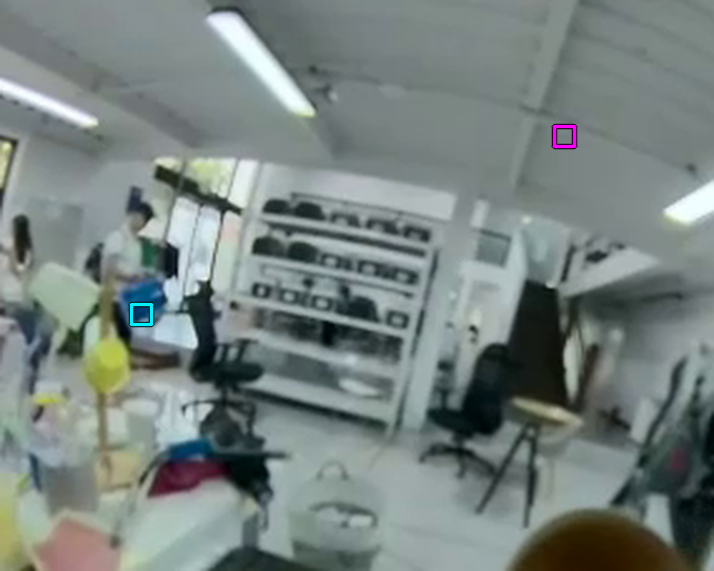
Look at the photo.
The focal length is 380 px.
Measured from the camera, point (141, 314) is 0.6 m away.
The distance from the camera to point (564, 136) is 2.8 m.
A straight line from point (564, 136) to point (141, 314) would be 3.1 m long.
